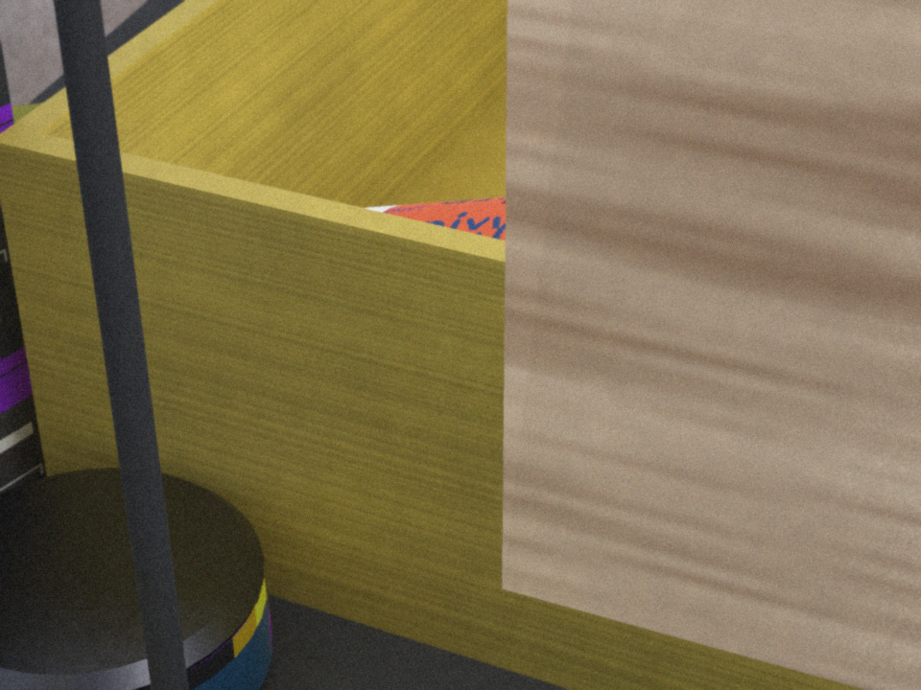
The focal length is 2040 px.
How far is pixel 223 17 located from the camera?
563 millimetres

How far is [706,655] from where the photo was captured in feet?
1.565

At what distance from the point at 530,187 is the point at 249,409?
242 mm

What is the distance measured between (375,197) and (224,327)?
19.6 centimetres

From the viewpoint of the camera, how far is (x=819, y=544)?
0.280 metres

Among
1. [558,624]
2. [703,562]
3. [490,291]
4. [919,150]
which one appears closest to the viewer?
[919,150]

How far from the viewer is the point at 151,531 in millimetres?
350

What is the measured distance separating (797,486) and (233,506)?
0.261 m

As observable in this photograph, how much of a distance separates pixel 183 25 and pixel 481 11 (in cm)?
19.8

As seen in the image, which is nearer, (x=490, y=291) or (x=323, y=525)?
(x=490, y=291)

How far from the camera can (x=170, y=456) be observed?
0.524m

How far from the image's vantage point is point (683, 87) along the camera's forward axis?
0.254 meters

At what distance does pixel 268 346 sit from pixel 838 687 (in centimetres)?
15.5

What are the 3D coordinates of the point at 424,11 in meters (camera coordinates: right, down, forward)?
(-0.012, -0.112, 0.680)

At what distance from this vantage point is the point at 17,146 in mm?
491

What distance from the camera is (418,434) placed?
481 millimetres

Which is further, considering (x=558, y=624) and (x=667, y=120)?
(x=558, y=624)

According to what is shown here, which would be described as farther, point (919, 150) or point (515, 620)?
point (515, 620)

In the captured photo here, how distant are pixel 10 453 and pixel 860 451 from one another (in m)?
0.336

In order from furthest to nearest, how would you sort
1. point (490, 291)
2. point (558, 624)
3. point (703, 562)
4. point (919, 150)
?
1. point (558, 624)
2. point (490, 291)
3. point (703, 562)
4. point (919, 150)

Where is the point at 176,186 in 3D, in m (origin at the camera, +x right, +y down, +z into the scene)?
(-0.066, -0.037, 0.474)

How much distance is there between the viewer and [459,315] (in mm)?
456

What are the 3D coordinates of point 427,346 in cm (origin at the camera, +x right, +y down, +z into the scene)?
(-0.8, 0.0, 46.5)
